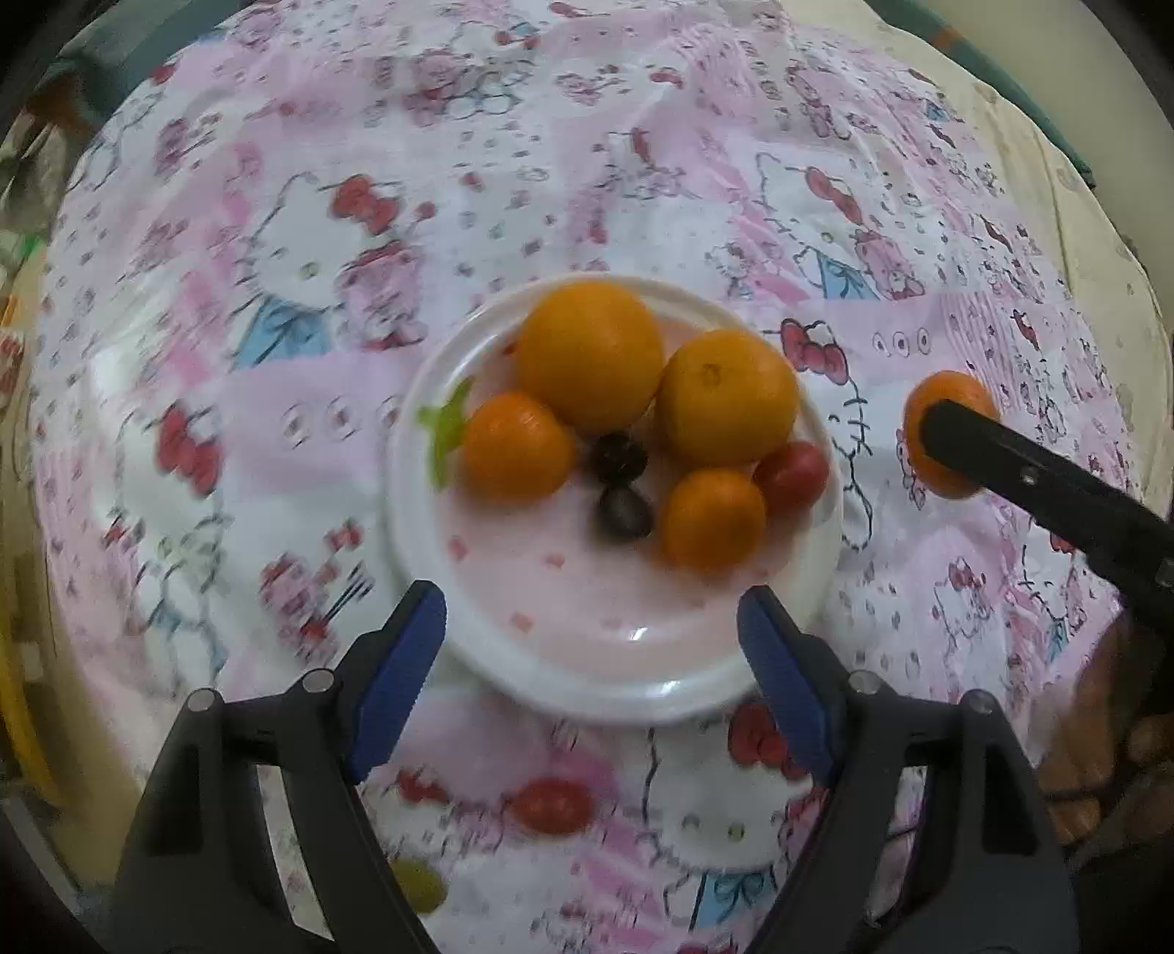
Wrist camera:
With respect to the pink cartoon-print cloth located at (323, 180), the cherry tomato located at (792, 475) is positioned to the right in the frame.
The pink cartoon-print cloth located at (323, 180) sits, compared with the dark grape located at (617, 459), to the left in the photo.
As the camera sees it, getting the dark grape located at (617, 459) to the white plate located at (585, 627) takes a move of 1.3cm to the left, 6.9cm down and 1.2cm back.
The answer for where the pink cartoon-print cloth located at (323, 180) is vertically in the image relative to the dark grape is up.
